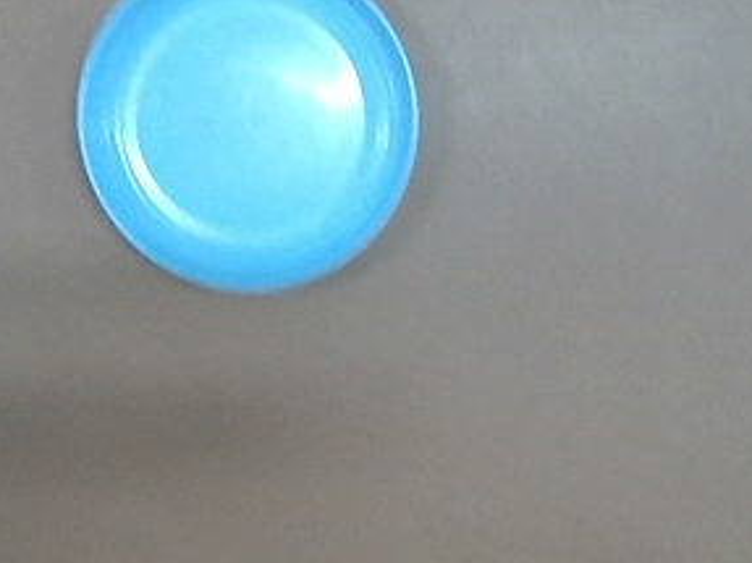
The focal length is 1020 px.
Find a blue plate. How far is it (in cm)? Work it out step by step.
Position in the image: (247, 79)
Opposite edges: (79, 117), (417, 117)
Size in the image = 417 - 79 = 338 px
True size ≈ 19.7 cm
Distance from the camera = focal length · true size / size in the image = 1020 · 19.7 / 338 = 59.4 cm
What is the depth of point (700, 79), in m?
0.598
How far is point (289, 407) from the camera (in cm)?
62.8
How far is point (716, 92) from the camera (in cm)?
59.9
